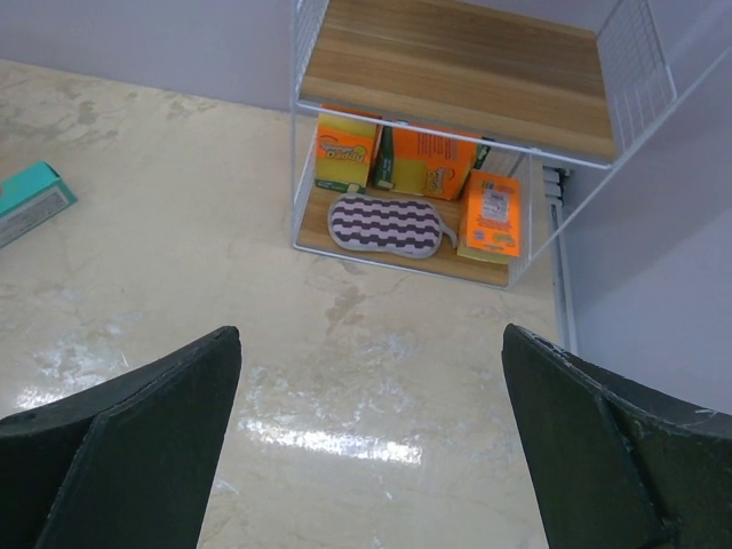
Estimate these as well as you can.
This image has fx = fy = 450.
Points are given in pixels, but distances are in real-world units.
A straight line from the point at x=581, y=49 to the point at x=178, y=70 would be 55 centimeters long.
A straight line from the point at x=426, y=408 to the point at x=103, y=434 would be 49 centimeters long.
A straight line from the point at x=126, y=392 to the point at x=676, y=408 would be 10 centimeters long.
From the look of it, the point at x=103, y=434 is 8 centimeters from the camera.
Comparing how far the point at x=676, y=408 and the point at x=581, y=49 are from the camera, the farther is the point at x=581, y=49.
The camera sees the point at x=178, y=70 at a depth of 67 centimeters.
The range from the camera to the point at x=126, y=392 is 9 centimeters.
